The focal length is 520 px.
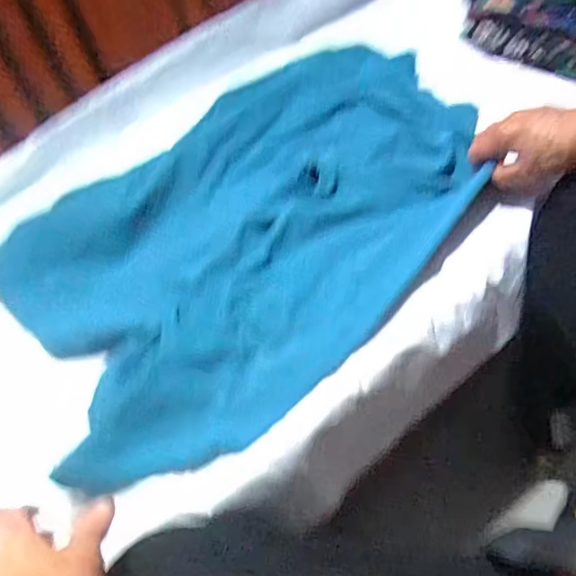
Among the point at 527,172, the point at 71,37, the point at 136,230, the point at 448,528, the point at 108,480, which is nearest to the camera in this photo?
the point at 108,480

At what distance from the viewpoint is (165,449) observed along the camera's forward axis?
1.320ft

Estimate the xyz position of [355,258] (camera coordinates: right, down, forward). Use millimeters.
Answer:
(68, -28, 523)

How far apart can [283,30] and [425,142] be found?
364 mm

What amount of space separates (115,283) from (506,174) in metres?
0.405

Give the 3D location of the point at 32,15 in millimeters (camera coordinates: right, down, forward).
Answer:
(-278, -294, 617)

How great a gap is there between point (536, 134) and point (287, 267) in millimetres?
262

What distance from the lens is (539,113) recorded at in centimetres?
50.1

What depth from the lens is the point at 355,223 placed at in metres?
0.548

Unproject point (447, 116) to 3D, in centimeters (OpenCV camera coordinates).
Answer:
(19.3, -20.4, 64.5)

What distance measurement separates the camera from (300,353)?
0.463 meters

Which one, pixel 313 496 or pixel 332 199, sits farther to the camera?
pixel 332 199

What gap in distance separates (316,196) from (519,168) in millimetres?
204

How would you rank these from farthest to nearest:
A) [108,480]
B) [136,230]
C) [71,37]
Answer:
[71,37] > [136,230] > [108,480]

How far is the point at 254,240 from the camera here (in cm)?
53.4

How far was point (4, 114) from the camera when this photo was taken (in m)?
0.642

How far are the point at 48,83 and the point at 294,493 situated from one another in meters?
0.549

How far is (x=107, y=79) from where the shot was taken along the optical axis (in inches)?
28.08

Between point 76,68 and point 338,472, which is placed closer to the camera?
point 338,472

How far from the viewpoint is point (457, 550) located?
1.407 ft

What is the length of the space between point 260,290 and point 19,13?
1.338ft

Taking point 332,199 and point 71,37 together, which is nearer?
point 332,199

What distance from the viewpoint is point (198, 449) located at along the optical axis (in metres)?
0.408
